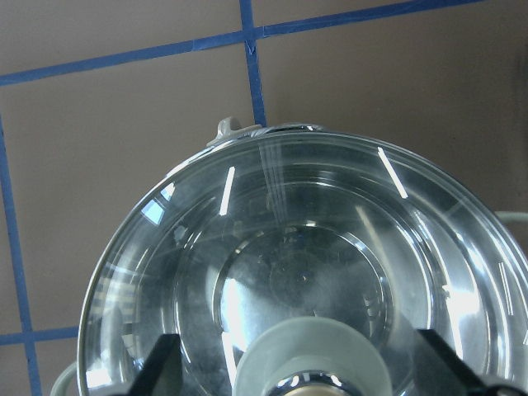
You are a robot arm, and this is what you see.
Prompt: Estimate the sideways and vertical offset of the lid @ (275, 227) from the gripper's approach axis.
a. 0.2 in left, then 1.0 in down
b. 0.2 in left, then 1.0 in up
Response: b. 0.2 in left, then 1.0 in up

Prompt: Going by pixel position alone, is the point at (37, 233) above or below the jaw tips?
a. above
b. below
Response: a. above

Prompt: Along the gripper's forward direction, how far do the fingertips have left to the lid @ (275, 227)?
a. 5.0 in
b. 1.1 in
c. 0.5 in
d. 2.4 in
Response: a. 5.0 in

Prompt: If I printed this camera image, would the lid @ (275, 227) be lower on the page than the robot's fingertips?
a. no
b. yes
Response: a. no

